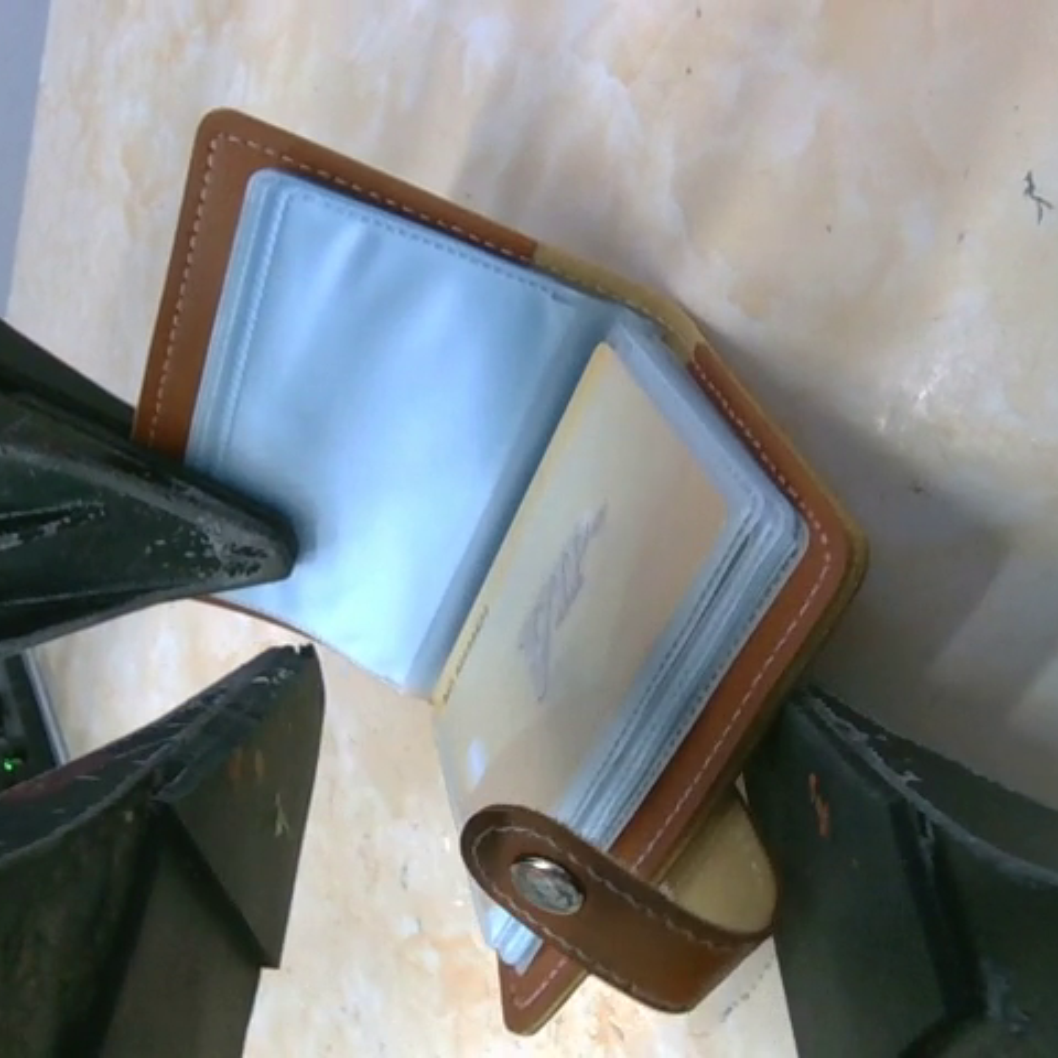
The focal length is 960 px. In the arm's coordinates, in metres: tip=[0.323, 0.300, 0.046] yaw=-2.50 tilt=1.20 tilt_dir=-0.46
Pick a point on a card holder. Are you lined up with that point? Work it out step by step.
Card holder: at (646, 909)
Spot straight below the gripper: (559, 666)
Offset right in the picture ≈ 0.037 m
Offset up in the picture ≈ -0.027 m
Picture right, in the arm's axes = (cos(yaw), sin(yaw)) = (cos(-2.50), sin(-2.50)) = (-0.801, -0.598)
Picture up, in the arm's axes = (-sin(yaw), cos(yaw)) = (0.598, -0.801)
Move = offset right · picture right + offset up · picture up = 0.037 · (-0.801, -0.598) + (-0.027) · (0.598, -0.801) = (-0.046, 0.000) m
Goal = tip + move = (0.323, 0.300) + (-0.046, 0.000) = (0.277, 0.300) m
Length of the move = √((-0.046)² + 0.000²) = 0.046 m
Lined up (within 0.02 m)? 0.046 ≥ 0.02, so no
